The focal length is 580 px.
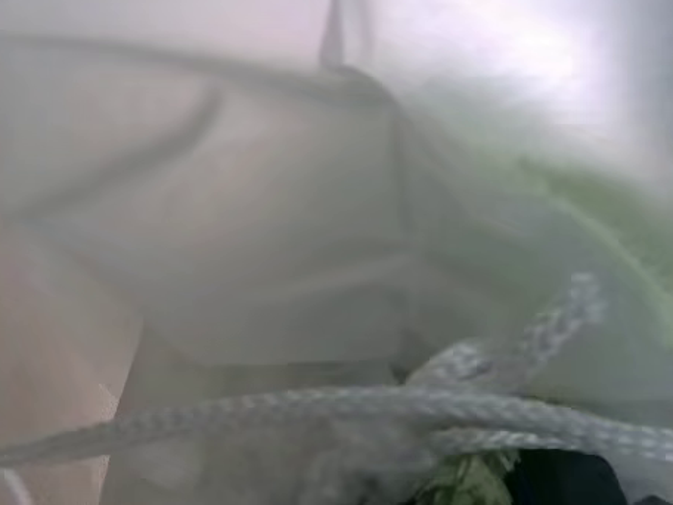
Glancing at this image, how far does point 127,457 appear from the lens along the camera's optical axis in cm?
8.8

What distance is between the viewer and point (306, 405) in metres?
0.068

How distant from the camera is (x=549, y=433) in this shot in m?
0.059

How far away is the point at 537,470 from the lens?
59mm

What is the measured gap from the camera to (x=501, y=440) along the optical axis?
5.9cm

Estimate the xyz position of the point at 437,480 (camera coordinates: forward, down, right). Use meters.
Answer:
(0.059, 0.024, 0.011)

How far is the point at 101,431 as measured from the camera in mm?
88

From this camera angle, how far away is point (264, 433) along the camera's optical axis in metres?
0.071

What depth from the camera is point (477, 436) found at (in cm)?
6.1

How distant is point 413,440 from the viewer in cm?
6.2
